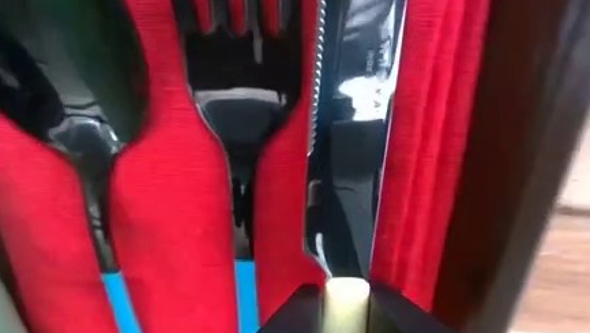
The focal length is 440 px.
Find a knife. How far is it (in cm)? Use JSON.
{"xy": [363, 2], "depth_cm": 7.9}
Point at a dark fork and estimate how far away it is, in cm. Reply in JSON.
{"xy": [241, 64], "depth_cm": 8.9}
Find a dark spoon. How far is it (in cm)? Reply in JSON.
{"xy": [36, 33], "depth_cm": 8.5}
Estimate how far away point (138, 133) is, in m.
0.098
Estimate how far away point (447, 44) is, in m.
0.081
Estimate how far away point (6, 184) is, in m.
0.109
